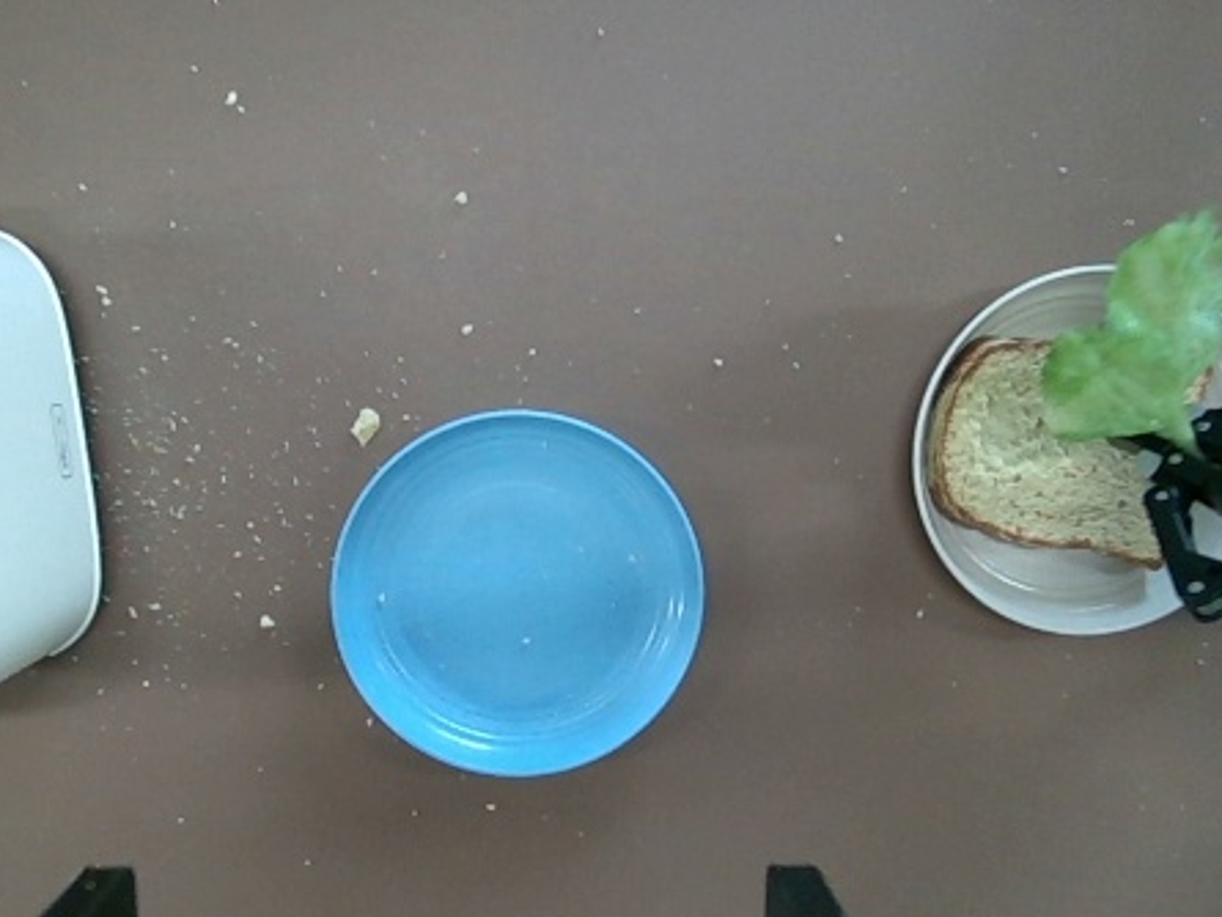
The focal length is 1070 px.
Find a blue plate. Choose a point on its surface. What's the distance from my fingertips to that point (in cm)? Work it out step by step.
Where the fingertips would meet: pixel (455, 889), depth ≈ 16.4 cm
Blue plate: pixel (517, 583), depth ≈ 58.4 cm
Forward = object depth − fingertip depth = 58.4 − 16.4 = 42.0 cm
Right of the fingertips ≈ 0.8 cm
Down from the fingertips ≈ -1.0 cm
Distance = √(forward² + right² + down²) = √(42.0² + 0.8² + (-1.0)²) = 42.0 cm
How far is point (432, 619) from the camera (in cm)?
58.6
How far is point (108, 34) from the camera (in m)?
0.553
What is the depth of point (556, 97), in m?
0.561
